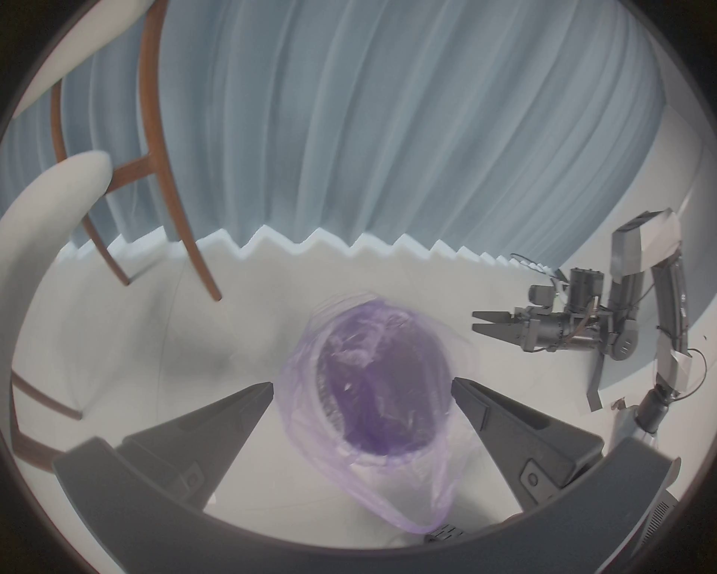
### Along the viewing direction, how far away is point [457, 233]? Give it in cm. Roughly is fine.
89 centimeters

### Could you estimate how far point [253, 339] is from the camera? Give it in cm. Roughly is fine.
44 centimeters

### Which is at less depth: point [330, 167] or point [534, 253]?
Point [330, 167]

### How far would I have to move to get from point [394, 298] to point [253, 339] in a straight line? Give it in cm. Roughly is fine.
46 centimeters

### From where the camera is, is point [222, 136] the more distant one compared to point [394, 298]?
No

### distance from camera to point [326, 392]? Give it in cm. Roughly is fine.
22 centimeters

### What is the distance between point [457, 233] and point [326, 392], measured point to point? Give it in cm. Roughly is fine.
95 centimeters

